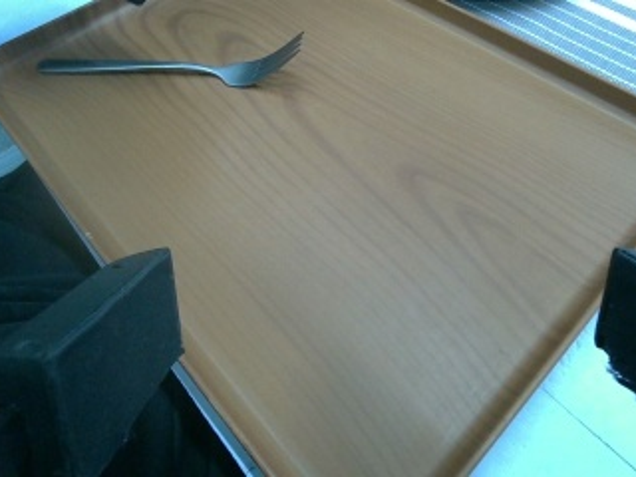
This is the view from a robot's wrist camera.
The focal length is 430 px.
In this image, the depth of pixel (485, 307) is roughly 18.6 cm.
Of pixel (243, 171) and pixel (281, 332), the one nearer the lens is pixel (281, 332).
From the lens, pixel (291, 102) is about 26.4 cm away.
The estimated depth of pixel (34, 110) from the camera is 28.6 cm.
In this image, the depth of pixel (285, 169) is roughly 23.8 cm.
